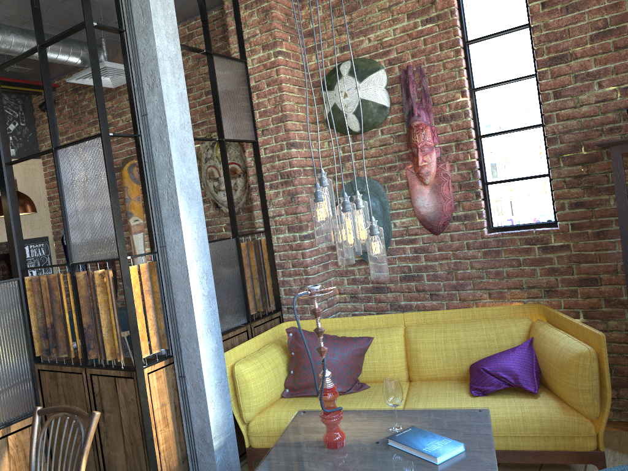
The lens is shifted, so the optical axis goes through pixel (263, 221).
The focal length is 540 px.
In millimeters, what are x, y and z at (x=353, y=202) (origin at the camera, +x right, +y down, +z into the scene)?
(398, -83, 2369)

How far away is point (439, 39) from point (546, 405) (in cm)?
228

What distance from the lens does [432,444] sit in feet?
7.14

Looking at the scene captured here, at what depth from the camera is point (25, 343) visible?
2.38 meters

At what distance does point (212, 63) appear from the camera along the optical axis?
3.65 metres

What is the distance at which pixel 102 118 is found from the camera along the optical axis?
2837mm

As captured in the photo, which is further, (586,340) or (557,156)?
(557,156)

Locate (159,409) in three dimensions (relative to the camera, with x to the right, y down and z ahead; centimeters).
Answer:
(-56, 103, 296)

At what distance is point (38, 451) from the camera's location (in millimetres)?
2122

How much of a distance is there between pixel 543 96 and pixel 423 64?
0.77 m

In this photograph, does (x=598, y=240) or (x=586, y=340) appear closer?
(x=586, y=340)

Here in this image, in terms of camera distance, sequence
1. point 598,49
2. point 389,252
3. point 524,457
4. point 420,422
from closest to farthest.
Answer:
point 420,422 → point 524,457 → point 598,49 → point 389,252

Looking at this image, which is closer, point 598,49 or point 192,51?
point 598,49

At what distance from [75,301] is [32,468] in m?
1.12

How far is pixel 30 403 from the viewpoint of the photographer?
2369mm

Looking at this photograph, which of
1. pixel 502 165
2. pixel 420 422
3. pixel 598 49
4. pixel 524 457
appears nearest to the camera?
pixel 420 422

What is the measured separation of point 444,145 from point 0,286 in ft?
9.04

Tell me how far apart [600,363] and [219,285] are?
212 cm

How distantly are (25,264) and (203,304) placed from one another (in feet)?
4.13

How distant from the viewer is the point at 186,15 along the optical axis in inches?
182

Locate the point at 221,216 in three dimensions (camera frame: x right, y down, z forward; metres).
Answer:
(-0.36, -0.05, 4.72)

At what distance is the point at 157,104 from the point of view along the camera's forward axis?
2.94 meters

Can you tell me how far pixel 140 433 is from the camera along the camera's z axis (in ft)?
9.45
